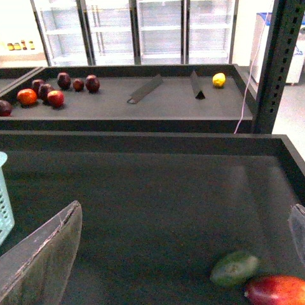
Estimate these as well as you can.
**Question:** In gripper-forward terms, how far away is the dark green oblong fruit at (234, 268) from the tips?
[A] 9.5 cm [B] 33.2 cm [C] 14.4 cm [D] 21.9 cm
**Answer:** D

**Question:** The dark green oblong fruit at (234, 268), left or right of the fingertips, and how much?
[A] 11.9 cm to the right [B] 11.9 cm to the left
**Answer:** A

